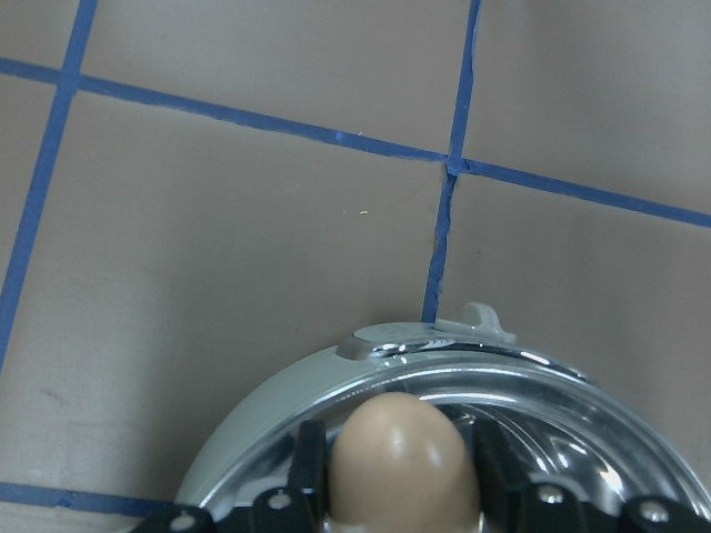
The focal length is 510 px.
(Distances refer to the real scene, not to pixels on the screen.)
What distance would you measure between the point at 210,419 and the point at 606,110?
1.103 ft

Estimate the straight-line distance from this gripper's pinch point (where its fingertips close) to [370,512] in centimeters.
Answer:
3.3

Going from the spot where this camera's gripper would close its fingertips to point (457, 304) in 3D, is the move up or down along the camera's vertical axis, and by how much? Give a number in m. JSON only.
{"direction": "up", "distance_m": 0.033}

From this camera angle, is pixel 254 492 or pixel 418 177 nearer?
pixel 254 492

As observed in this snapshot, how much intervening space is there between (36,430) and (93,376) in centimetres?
4.0

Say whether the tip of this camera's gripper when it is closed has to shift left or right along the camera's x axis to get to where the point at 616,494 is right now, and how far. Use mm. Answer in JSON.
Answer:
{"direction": "right", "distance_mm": 92}

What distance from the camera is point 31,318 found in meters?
0.29

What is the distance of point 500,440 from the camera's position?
142 mm

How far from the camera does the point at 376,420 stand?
0.14 m

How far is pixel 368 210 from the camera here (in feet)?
1.08

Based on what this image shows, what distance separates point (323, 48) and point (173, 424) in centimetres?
25.1

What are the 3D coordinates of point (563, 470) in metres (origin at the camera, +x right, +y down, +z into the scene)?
(0.081, 0.082, 0.205)

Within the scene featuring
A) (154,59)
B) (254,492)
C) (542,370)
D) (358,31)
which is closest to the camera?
(254,492)

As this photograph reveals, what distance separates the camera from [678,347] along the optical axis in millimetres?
355

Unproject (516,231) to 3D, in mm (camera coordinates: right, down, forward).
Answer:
(104, -23, 345)

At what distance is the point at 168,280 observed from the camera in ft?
0.99

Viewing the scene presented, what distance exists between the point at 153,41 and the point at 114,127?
60 millimetres

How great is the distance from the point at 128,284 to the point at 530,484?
0.25 metres

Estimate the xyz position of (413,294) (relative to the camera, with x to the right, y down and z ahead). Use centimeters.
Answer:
(3.4, 1.9, 32.7)

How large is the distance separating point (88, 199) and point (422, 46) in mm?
234

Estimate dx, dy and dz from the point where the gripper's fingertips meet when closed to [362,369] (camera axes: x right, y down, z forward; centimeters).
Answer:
(-1.1, -1.8, 3.8)

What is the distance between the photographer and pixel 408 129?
13.34 inches

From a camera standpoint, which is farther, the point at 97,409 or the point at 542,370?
the point at 97,409

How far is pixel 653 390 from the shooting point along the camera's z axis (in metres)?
0.35

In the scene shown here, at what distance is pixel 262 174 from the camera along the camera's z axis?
0.32 metres

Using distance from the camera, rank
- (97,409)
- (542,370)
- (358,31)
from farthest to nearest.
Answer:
(358,31) → (97,409) → (542,370)

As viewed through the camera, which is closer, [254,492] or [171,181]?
[254,492]
